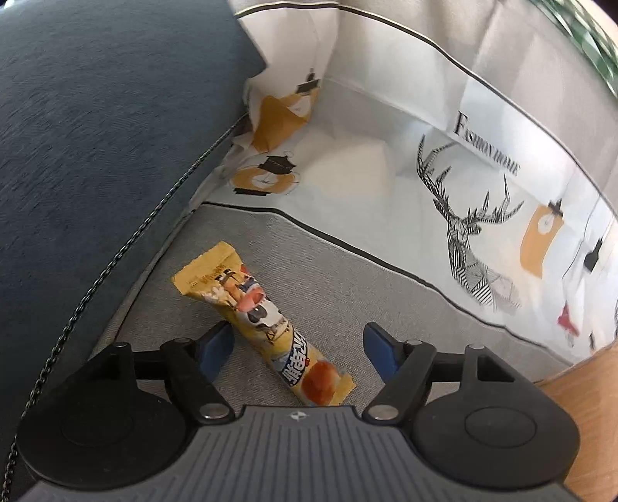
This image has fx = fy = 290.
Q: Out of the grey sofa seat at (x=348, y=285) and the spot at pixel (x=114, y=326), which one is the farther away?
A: the grey sofa seat at (x=348, y=285)
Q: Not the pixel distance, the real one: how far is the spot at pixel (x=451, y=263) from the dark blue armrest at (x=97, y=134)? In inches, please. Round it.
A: 12 inches
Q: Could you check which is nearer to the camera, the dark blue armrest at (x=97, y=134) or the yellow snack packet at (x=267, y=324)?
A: the dark blue armrest
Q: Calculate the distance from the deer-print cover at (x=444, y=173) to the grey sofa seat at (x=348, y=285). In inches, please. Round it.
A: 9 inches
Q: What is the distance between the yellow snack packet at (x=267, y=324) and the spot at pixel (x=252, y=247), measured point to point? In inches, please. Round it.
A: 3 inches
